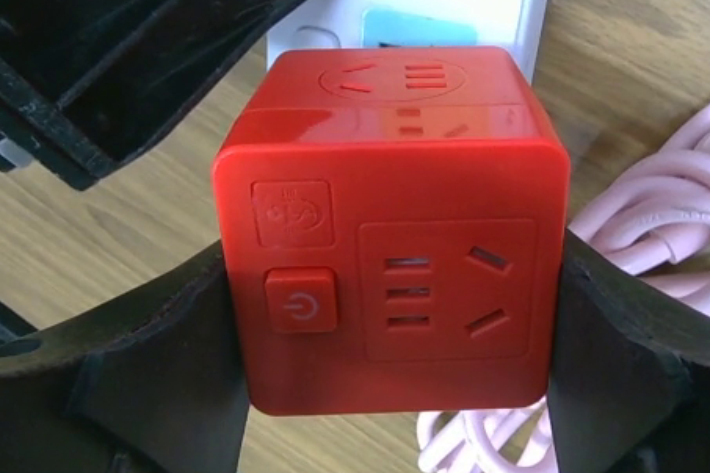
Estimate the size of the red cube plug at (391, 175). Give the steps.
True span ~ 7.8 cm
Endpoints: (389, 49), (396, 410)
Apparent span = sqrt((396 - 389)**2 + (410 - 49)**2) = 361 px
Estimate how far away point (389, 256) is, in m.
0.107
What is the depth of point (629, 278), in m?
0.104
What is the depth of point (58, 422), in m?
0.061
